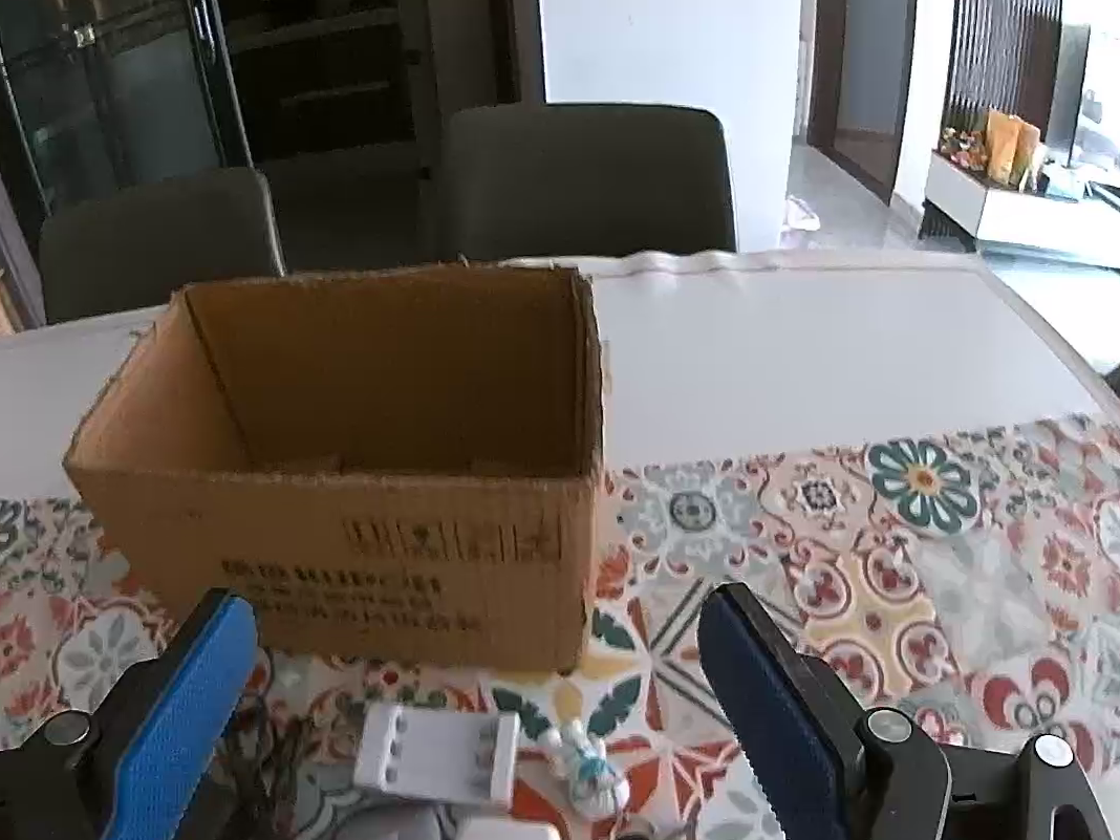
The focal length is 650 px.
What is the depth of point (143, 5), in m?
1.183
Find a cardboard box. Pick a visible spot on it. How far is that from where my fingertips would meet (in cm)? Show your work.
Where the fingertips would meet: pixel (479, 597), depth ≈ 12.9 cm
Cardboard box: pixel (373, 456), depth ≈ 43.1 cm
Forward = object depth − fingertip depth = 43.1 − 12.9 = 30.2 cm
Right of the fingertips ≈ -6.9 cm
Down from the fingertips ≈ -1.1 cm
Distance = √(forward² + right² + down²) = √(30.2² + (-6.9)² + (-1.1)²) = 31.0 cm
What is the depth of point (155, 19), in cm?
121.0
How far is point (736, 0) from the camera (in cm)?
112.2
